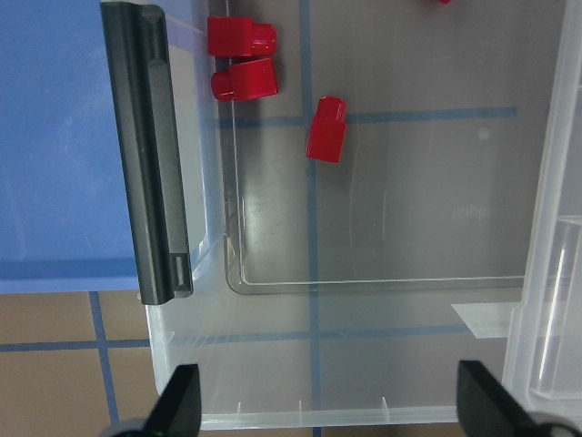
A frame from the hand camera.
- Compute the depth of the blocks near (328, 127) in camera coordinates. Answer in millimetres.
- Roughly 374 millimetres from the viewpoint.
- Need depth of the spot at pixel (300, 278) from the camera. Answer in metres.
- Depth: 0.453 metres.
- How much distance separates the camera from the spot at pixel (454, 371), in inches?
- Approximately 19.2 inches.
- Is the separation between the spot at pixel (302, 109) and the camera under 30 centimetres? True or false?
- False
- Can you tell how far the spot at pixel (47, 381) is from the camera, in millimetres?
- Looks like 483 millimetres.
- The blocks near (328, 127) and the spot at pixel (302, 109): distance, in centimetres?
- It comes to 4.7 centimetres.
